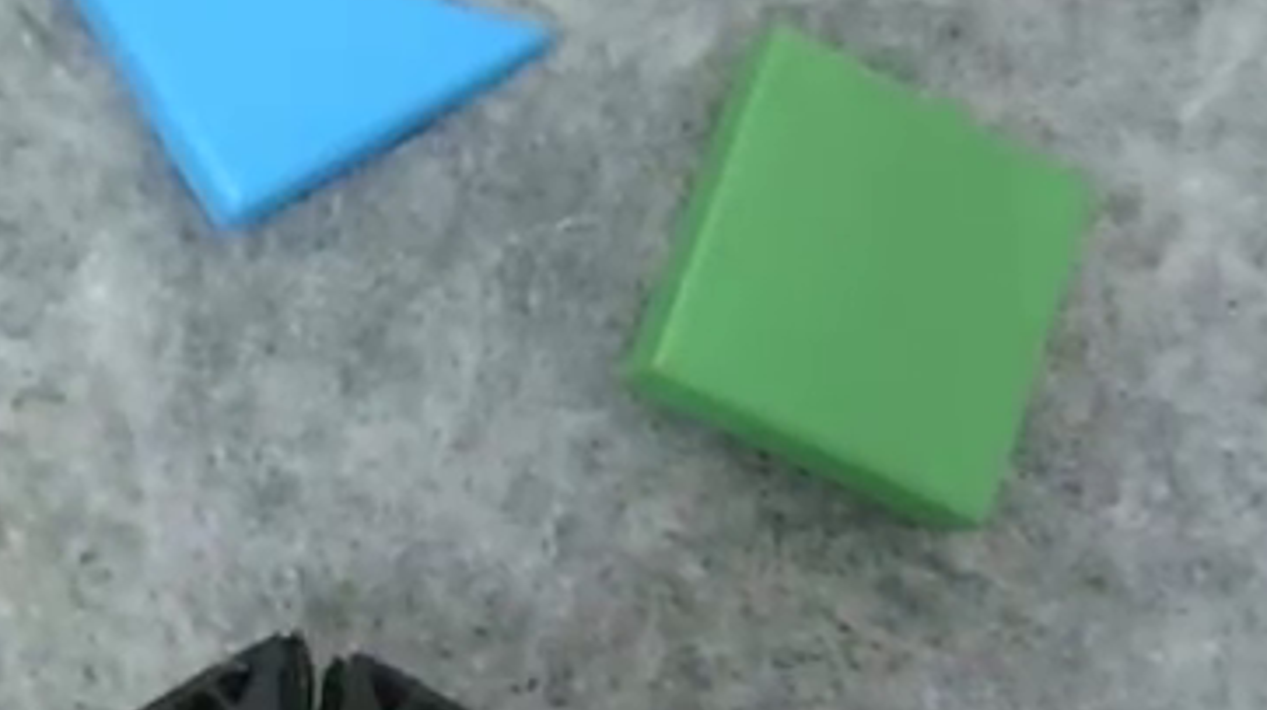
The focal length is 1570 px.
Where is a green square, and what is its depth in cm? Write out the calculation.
Pixel: (873, 264)
Edge pixels: (791, 458), (951, 105)
Span in pixels = √((951 − 791)² + (458 − 105)²) = 388 px
Actual span ≈ 3.7 cm
Depth = focal length × actual span / span in pixels = 1570 × 3.7 / 388 = 15.0 cm
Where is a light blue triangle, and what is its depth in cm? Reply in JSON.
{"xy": [274, 64], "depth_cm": 13.7}
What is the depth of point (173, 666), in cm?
13.8
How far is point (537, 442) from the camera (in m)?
0.15
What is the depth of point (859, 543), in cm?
15.2
